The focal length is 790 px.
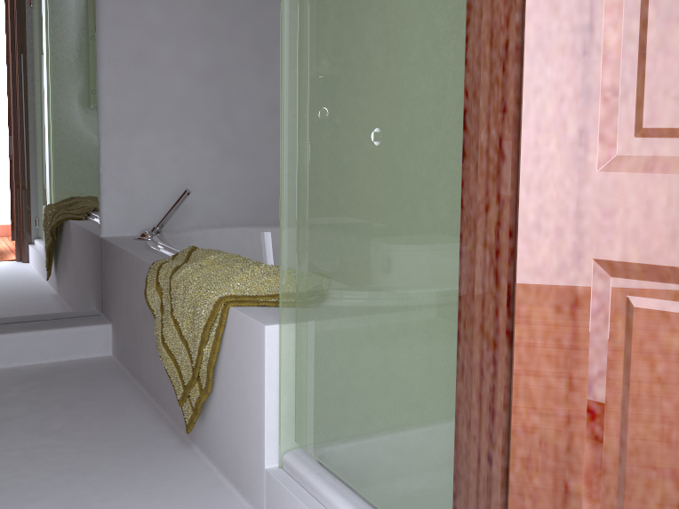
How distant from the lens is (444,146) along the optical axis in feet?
3.96

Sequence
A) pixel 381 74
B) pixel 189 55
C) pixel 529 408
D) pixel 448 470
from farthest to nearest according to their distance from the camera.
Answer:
pixel 189 55 > pixel 381 74 > pixel 448 470 > pixel 529 408

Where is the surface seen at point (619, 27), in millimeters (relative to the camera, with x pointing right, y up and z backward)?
(277, 225, -760)

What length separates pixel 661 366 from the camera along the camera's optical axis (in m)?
0.77

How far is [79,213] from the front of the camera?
3.23 meters

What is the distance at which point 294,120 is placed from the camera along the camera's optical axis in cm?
169

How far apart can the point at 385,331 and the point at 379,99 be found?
41 centimetres

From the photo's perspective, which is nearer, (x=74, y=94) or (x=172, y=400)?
(x=172, y=400)

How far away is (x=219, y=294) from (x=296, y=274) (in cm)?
32

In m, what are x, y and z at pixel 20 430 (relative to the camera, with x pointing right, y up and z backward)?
(-0.93, -0.51, -2.38)

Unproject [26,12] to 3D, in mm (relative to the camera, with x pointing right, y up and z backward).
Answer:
(-1193, 923, -3037)

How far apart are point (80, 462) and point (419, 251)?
131 cm

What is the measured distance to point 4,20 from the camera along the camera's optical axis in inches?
118

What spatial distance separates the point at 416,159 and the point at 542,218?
48 centimetres

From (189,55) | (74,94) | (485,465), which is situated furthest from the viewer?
(189,55)

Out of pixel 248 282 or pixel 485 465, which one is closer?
pixel 485 465

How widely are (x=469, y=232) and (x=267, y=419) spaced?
932 mm

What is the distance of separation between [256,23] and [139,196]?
0.92 m

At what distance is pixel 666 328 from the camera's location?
76 centimetres

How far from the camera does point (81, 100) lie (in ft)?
10.4

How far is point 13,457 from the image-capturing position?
85.9 inches

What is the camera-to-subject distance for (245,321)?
185 cm

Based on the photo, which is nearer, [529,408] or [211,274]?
[529,408]
